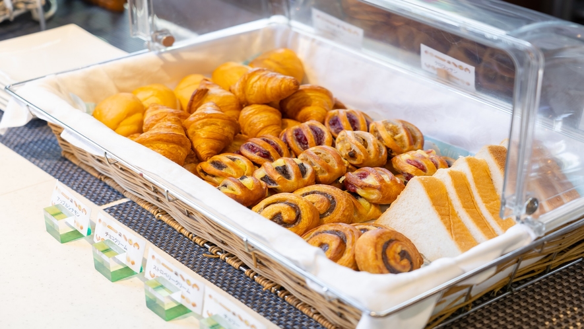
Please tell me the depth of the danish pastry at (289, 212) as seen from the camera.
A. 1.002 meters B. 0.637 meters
A
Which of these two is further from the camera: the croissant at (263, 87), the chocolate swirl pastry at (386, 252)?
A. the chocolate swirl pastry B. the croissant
B
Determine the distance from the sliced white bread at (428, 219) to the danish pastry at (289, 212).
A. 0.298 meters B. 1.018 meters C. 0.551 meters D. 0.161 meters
D
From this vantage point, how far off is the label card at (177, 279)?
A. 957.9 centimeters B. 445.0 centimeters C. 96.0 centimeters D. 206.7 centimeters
C
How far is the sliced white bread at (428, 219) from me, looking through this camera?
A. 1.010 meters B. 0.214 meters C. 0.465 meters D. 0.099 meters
A
